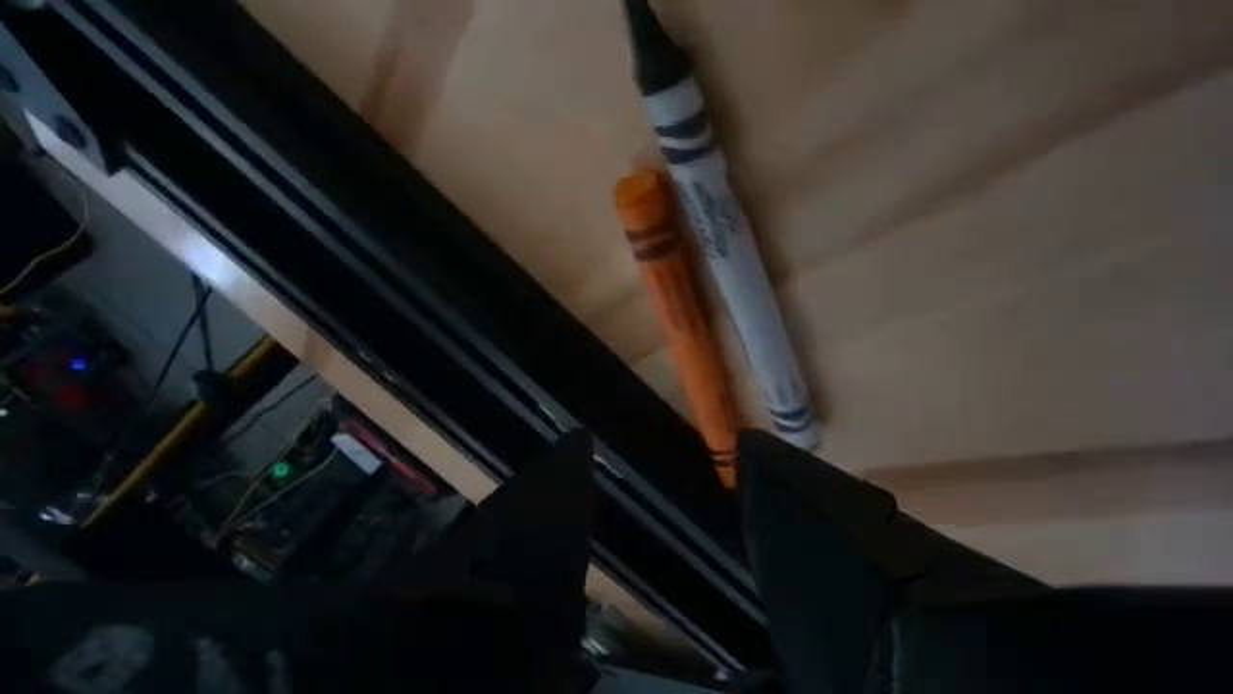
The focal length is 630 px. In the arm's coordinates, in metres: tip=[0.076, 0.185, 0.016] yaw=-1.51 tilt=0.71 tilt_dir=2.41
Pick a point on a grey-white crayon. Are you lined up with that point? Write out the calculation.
Grey-white crayon: pixel (717, 243)
Going straight down, the gripper lands at: (739, 365)
Offset right in the picture ≈ -0.007 m
Offset up in the picture ≈ 0.028 m
Picture right, in the arm's axes = (cos(yaw), sin(yaw)) = (cos(-1.51), sin(-1.51)) = (0.061, -0.998)
Picture up, in the arm's axes = (-sin(yaw), cos(yaw)) = (0.998, 0.061)
Move = offset right · picture right + offset up · picture up = -0.007 · (0.061, -0.998) + 0.028 · (0.998, 0.061) = (0.028, 0.009) m
New position = tip + move = (0.076, 0.185) + (0.028, 0.009) = (0.104, 0.194) m
Distance to move = √(0.028² + 0.009²) = 0.029 m
Lined up (within 0.02 m)? 0.029 ≥ 0.02, so no
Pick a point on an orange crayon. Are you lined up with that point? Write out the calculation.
Orange crayon: pixel (673, 317)
Going straight down, the gripper lands at: (739, 365)
Offset right in the picture ≈ -0.013 m
Offset up in the picture ≈ 0.010 m
Picture right, in the arm's axes = (cos(yaw), sin(yaw)) = (cos(-1.51), sin(-1.51)) = (0.061, -0.998)
Picture up, in the arm's axes = (-sin(yaw), cos(yaw)) = (0.998, 0.061)
Move = offset right · picture right + offset up · picture up = -0.013 · (0.061, -0.998) + 0.010 · (0.998, 0.061) = (0.009, 0.014) m
New position = tip + move = (0.076, 0.185) + (0.009, 0.014) = (0.085, 0.199) m
Distance to move = √(0.009² + 0.014²) = 0.017 m
Lined up (within 0.02 m)? 0.017 < 0.02, so yes
